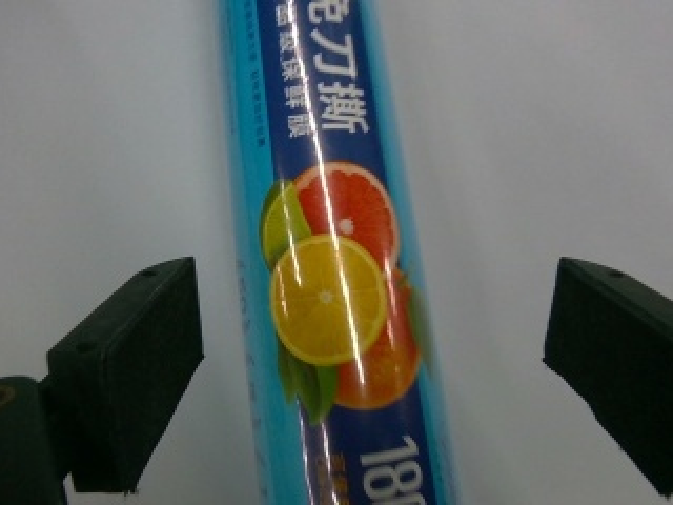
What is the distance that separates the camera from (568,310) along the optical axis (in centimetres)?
9.2

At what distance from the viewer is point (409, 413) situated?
4.54 inches

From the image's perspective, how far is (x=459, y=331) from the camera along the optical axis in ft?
0.575

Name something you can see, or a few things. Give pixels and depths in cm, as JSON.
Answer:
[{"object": "roll", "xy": [331, 306], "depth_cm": 11.8}]

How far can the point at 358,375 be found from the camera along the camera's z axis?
11.4cm

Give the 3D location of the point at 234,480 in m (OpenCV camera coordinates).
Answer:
(-0.036, 0.080, 0.159)

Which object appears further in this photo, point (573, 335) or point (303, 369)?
point (303, 369)

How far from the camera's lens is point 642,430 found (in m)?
0.074

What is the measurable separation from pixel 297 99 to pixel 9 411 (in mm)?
101

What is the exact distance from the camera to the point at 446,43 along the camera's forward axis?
0.202 m

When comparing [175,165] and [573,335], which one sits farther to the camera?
[175,165]

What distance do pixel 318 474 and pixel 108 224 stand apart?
12.4cm

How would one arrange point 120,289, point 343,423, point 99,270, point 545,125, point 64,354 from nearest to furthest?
1. point 64,354
2. point 120,289
3. point 343,423
4. point 99,270
5. point 545,125

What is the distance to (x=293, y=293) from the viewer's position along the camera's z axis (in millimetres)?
119

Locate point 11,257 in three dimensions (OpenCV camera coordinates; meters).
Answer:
(-0.122, 0.002, 0.170)

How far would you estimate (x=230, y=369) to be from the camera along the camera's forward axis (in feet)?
0.546

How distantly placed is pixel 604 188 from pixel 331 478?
16.3cm

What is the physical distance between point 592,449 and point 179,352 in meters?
0.159
